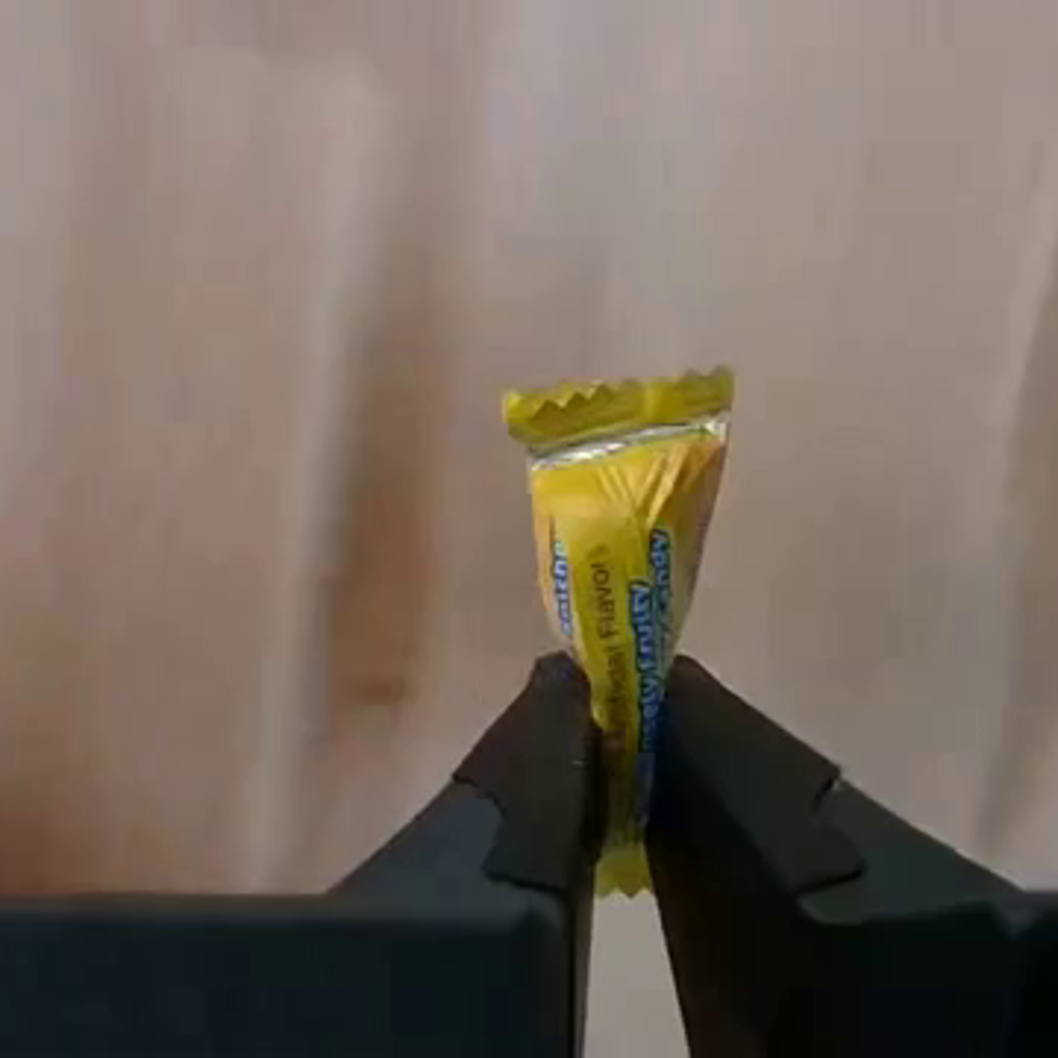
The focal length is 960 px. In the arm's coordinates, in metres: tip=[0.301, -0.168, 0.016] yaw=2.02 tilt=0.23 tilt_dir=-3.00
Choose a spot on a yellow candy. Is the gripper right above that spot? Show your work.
Yellow candy: pixel (627, 439)
Where the gripper would land: (592, 640)
Error right in the image ≈ -0.004 m
Error up in the image ≈ 0.031 m
Image right, in the arm's axes = (cos(yaw), sin(yaw)) = (cos(2.02), sin(2.02)) = (-0.434, 0.901)
Image up, in the arm's axes = (-sin(yaw), cos(yaw)) = (-0.901, -0.434)
Move = error right · image right + error up · image up = -0.004 · (-0.434, 0.901) + 0.031 · (-0.901, -0.434) = (-0.026, -0.017) m
New position = tip + move = (0.301, -0.168) + (-0.026, -0.017) = (0.275, -0.185) m
Distance to move = √((-0.026)² + (-0.017)²) = 0.031 m
Lined up (within 0.02 m)? 0.031 ≥ 0.02, so no
